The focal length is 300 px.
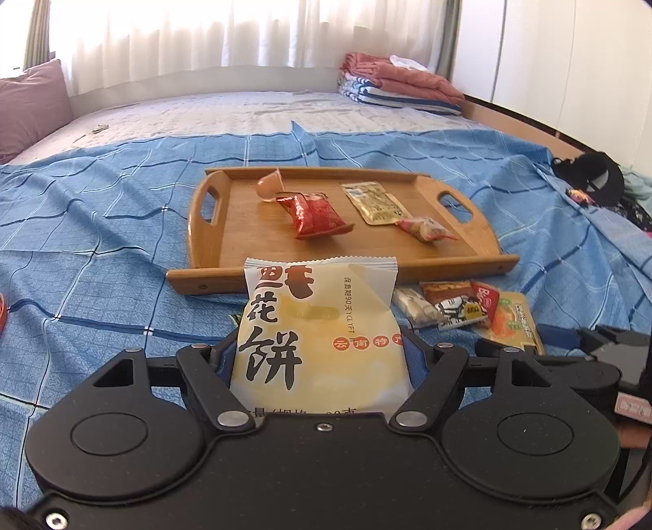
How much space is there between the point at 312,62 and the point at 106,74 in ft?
3.676

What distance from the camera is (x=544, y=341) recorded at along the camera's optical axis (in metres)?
0.235

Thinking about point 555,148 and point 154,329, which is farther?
point 555,148

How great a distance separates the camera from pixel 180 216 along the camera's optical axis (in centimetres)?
34.0

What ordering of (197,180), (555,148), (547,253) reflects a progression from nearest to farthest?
(547,253) → (197,180) → (555,148)

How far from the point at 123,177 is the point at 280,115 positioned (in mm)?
648

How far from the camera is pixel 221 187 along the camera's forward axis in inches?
15.55

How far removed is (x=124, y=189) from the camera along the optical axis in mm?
391

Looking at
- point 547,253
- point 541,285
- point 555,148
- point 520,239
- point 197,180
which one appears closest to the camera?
point 541,285

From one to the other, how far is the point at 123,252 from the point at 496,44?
160.7cm

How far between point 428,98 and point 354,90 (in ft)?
1.194

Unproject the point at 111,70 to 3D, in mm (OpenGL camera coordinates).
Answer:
(-1107, 969, -1064)

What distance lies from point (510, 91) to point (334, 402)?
4.848 ft

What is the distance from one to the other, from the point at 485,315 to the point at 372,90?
1.249 metres

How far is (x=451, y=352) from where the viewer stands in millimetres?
95

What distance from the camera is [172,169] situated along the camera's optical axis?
46.9cm

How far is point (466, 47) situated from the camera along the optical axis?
47.93 inches

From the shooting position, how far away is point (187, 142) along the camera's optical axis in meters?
0.583

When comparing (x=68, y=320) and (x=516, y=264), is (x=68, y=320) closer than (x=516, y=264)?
Yes

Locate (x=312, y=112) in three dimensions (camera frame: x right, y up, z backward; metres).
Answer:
(-0.044, 0.512, -0.997)

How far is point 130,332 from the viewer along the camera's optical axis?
8.18 inches

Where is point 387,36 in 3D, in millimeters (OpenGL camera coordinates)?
(364, 1277, -1404)

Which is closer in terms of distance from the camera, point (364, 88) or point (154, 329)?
point (154, 329)
